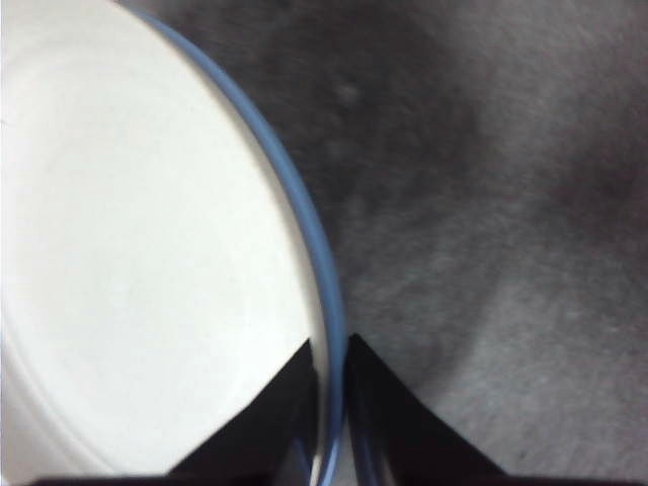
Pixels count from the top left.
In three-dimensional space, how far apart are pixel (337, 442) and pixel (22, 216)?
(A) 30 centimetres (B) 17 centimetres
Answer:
(B) 17 centimetres
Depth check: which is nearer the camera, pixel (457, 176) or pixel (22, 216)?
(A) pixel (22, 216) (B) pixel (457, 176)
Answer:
(B) pixel (457, 176)
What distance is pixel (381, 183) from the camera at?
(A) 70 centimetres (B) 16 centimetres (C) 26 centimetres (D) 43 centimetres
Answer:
(B) 16 centimetres
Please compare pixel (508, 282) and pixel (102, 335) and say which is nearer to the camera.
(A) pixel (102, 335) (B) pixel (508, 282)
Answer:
(B) pixel (508, 282)
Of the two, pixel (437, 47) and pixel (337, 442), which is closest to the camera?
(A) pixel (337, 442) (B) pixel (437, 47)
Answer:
(A) pixel (337, 442)
